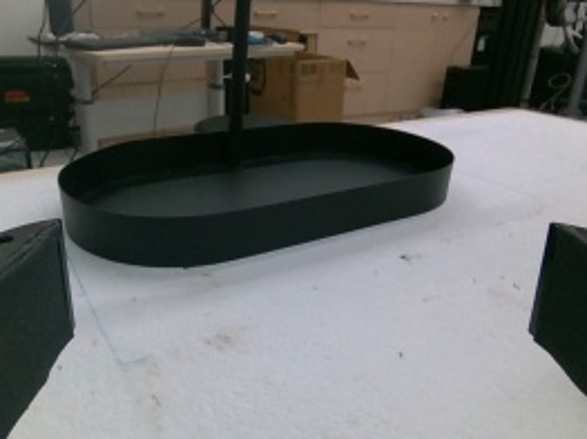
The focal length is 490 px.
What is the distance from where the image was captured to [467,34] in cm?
348.0

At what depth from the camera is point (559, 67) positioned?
3.721m

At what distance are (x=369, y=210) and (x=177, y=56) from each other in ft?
4.119

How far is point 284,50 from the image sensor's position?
2.216m

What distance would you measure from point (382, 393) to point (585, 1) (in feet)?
13.921

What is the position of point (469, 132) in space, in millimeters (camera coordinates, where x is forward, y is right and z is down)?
(590, 207, -103)

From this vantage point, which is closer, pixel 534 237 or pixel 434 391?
pixel 434 391

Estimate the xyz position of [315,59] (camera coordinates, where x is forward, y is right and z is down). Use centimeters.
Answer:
(247.3, 10.9, -81.8)

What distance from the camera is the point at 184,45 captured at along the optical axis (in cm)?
152.2

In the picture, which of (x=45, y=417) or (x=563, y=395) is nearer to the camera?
(x=45, y=417)

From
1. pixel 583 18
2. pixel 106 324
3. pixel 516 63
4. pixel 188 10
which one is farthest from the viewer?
pixel 583 18

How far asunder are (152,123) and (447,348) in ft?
7.534

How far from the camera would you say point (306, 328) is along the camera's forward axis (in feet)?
0.726

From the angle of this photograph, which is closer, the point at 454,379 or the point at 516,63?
the point at 454,379

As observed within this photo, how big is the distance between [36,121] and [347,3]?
1878mm

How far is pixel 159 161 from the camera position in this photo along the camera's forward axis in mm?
385

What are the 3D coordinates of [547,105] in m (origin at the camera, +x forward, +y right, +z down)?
(3.827, 1.921, -0.866)

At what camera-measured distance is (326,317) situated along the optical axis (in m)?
0.231

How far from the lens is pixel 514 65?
1895mm

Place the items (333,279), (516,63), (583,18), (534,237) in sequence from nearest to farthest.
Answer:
(333,279) → (534,237) → (516,63) → (583,18)

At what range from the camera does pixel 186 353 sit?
0.200 metres

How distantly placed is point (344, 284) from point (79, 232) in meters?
0.152

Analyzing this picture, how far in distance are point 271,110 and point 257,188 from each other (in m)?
2.303
